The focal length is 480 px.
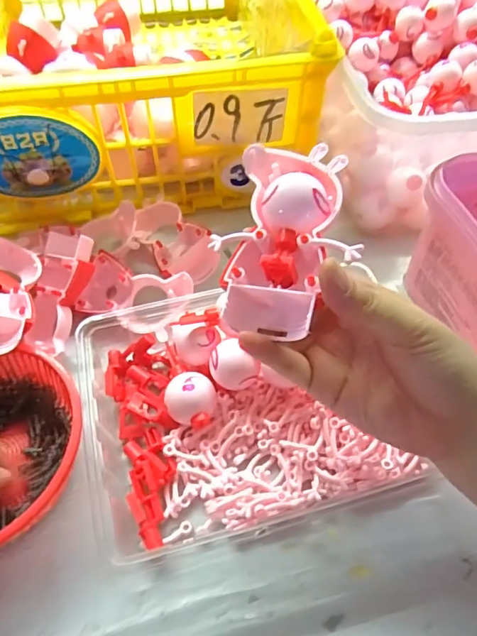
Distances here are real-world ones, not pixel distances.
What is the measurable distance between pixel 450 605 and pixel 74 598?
0.219 m

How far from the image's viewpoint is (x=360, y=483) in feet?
1.000

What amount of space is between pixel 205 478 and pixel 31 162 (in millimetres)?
295

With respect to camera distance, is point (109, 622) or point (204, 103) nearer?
point (109, 622)

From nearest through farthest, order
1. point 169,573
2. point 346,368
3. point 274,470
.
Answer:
point 346,368, point 169,573, point 274,470

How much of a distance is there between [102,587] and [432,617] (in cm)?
19.2

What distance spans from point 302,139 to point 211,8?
0.427 meters

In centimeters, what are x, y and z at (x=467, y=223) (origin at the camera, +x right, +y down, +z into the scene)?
(14.7, -6.1, 30.9)

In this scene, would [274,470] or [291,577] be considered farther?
[274,470]

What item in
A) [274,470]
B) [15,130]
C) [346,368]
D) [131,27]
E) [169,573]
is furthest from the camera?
[131,27]

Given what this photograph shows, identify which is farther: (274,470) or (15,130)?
(15,130)

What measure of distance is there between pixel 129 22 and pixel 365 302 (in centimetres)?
58.7

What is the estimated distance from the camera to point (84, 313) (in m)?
0.382

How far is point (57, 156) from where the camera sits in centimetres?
40.3

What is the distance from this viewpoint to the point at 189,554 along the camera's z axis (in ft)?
0.966

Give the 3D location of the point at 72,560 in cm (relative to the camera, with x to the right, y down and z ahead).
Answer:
(-10.0, 14.6, 29.0)

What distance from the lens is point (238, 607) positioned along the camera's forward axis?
27.6 cm

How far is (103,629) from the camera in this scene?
0.271 m

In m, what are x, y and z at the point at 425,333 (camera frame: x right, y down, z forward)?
(0.087, 0.007, 0.224)

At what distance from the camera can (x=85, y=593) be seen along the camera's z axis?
0.279 metres

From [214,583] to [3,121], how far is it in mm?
363

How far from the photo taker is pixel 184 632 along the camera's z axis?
27.1 centimetres

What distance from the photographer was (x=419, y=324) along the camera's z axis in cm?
22.5
